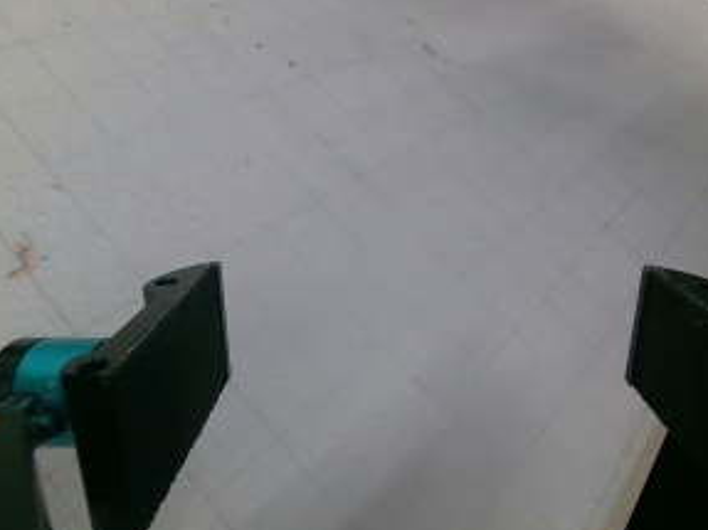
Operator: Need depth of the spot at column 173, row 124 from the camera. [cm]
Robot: Roughly 16.8 centimetres
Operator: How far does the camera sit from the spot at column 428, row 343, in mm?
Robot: Roughly 152 millimetres
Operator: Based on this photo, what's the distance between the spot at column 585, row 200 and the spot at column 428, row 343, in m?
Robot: Roughly 0.112 metres
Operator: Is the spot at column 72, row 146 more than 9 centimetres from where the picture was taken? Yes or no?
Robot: Yes
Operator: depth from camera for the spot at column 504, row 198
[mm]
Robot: Roughly 201 millimetres
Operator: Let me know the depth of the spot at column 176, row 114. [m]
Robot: Roughly 0.171 metres
